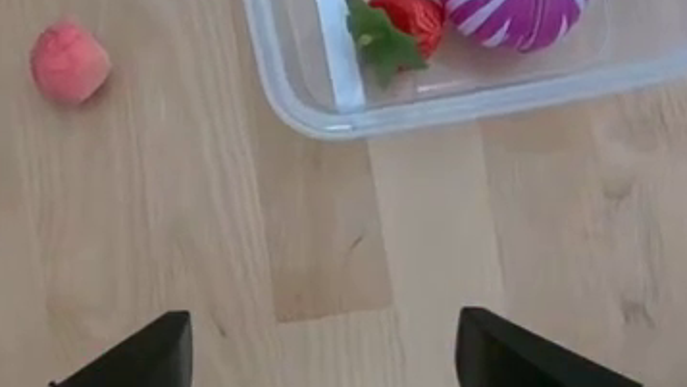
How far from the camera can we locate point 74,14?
0.254 metres

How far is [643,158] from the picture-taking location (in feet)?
0.916

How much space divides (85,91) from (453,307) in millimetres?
173

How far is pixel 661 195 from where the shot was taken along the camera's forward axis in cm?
27.9

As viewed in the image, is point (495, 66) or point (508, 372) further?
point (495, 66)

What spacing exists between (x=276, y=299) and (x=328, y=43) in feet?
0.358

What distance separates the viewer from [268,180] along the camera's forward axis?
0.258 meters

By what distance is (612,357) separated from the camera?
26.9 centimetres

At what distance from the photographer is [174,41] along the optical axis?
0.259 meters

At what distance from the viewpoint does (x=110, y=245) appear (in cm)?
24.7

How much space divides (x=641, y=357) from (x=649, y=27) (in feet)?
0.454

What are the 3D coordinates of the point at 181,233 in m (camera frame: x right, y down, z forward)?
(-0.067, 0.017, 0.251)

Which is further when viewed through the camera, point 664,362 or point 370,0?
point 664,362

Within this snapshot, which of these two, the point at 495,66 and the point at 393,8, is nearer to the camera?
the point at 393,8

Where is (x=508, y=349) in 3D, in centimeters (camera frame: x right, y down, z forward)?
(2.2, 2.2, 8.8)

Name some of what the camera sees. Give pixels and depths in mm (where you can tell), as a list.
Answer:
- small pink fruit (72, 66): 229 mm
- tupperware (491, 91)
- small strawberry (399, 20): 241 mm

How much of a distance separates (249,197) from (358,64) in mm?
72

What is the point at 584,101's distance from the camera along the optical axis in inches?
10.96
